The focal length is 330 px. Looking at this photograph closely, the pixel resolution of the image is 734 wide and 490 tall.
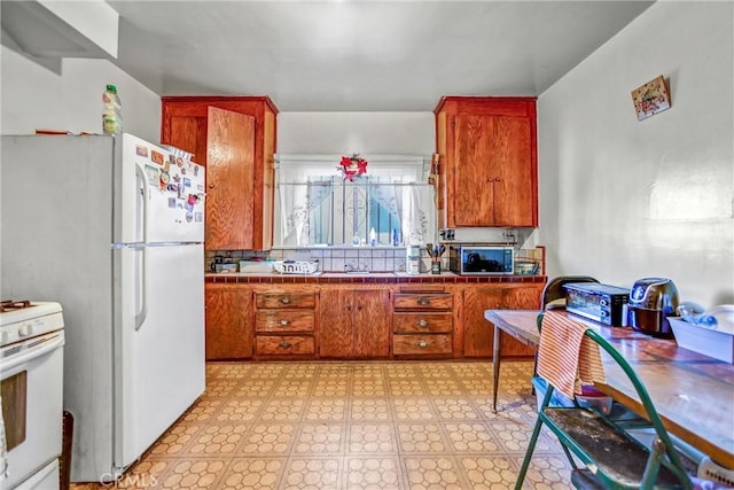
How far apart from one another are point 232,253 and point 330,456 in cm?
231

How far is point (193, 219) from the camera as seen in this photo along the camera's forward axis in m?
2.12

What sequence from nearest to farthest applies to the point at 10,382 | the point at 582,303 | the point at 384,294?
the point at 10,382
the point at 582,303
the point at 384,294

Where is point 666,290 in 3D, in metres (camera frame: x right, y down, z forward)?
(1.37, 0.21, 1.51)

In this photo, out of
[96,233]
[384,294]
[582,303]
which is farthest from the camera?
[384,294]

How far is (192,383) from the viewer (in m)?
2.13

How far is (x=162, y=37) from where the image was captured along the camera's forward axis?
2.20 meters

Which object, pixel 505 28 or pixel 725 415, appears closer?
pixel 725 415

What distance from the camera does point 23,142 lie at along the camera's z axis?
5.02ft

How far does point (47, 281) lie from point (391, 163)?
2.82m

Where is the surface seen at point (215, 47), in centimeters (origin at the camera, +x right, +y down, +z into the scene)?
(-107, -139, 233)

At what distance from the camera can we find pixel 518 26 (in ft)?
6.93

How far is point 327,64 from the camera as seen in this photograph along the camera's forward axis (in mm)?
2566

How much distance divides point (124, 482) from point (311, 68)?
2821 mm

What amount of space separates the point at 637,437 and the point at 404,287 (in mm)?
1937

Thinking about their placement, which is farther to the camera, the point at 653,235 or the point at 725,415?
the point at 653,235

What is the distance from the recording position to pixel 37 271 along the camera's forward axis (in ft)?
5.06

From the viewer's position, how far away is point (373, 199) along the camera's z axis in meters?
3.51

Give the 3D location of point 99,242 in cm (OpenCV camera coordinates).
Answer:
(-125, -1, 155)

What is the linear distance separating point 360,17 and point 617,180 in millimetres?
1952

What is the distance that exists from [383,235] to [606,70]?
7.27ft

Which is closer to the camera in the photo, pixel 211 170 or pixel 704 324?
pixel 704 324

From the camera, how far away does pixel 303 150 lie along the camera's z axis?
3.51 m
